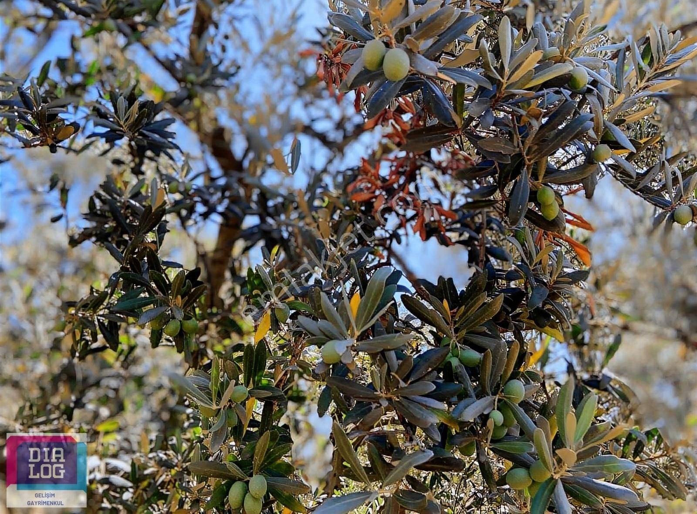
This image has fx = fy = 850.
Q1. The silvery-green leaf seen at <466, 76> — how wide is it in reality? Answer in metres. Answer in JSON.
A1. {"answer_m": 0.011}

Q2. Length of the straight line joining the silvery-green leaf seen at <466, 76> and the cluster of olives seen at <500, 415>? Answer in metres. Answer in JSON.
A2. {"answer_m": 0.266}

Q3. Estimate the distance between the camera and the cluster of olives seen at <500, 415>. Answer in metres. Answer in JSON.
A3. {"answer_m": 0.673}

